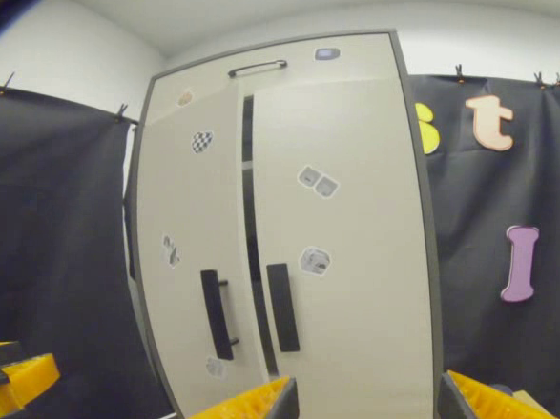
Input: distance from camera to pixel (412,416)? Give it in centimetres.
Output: 35.9
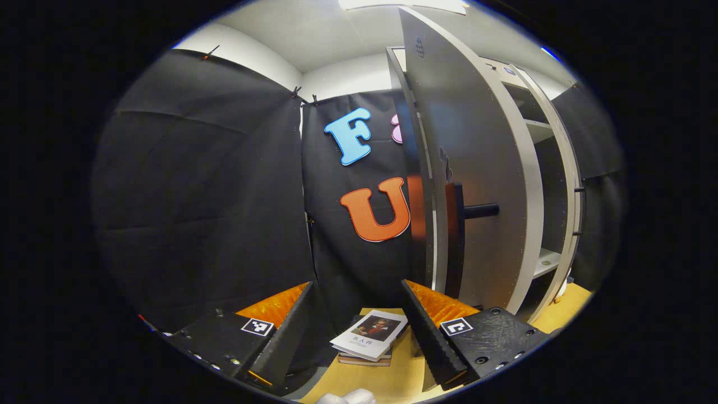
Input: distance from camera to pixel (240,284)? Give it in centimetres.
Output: 51.9
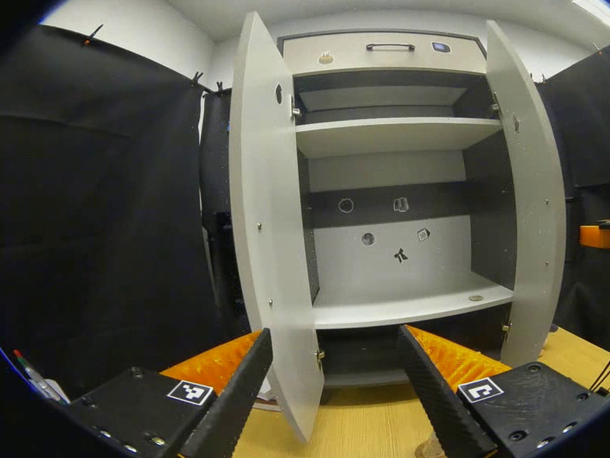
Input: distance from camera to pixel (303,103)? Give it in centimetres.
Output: 60.0
